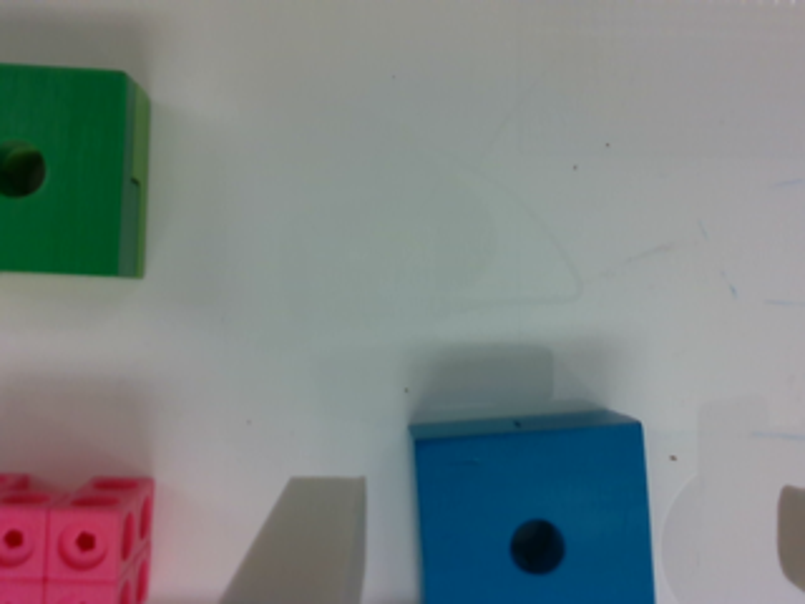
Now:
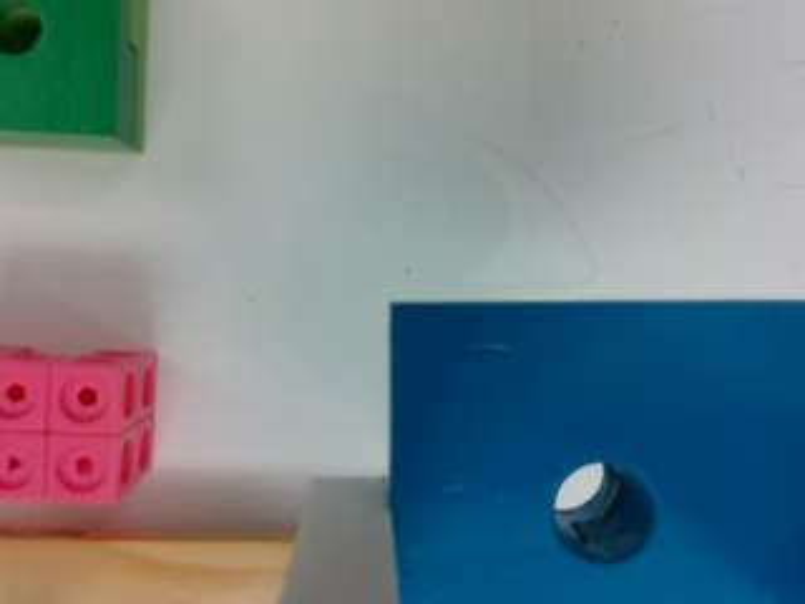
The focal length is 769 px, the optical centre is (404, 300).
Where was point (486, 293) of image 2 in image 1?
[485, 416]
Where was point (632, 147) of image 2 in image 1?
[629, 272]
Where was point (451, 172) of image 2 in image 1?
[451, 296]
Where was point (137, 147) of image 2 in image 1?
[137, 274]
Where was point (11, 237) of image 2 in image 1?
[8, 364]
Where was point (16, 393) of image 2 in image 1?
[13, 540]
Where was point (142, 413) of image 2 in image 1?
[139, 547]
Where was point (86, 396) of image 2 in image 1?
[85, 541]
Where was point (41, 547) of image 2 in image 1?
out of view
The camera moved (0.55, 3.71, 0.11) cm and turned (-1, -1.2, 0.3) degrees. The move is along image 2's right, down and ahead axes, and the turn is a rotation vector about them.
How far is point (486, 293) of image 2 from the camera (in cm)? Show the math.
Same point in image 1: (485, 416)
Lens distortion: small
Corrected for the turn = (485, 416) rotated by (1, 1.2, -0.3) degrees = (502, 402)
Parallax in y = 402 - 293 = 109 px
Pixels from centre = 402 - 300 = 102 px
Depth = (focal length * move down - pixels from centre * move ahead) / parallax = (769 * 3.71 - 102 * 0.11) / 109 = (2852.99 - 11.22) / 109 = 2841.77 / 109 = 26.1 cm
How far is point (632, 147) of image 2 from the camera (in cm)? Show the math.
Same point in image 1: (629, 272)
Lens distortion: small
Corrected for the turn = (629, 272) rotated by (1, 1.2, -0.3) degrees = (647, 257)
Parallax in y = 257 - 147 = 110 px
Pixels from centre = 257 - 300 = -43 px
Depth = (focal length * move down - pixels from centre * move ahead) / parallax = (769 * 3.71 - (-43) * 0.11) / 110 = (2852.99 - (-4.73)) / 110 = 2857.72 / 110 = 26.0 cm
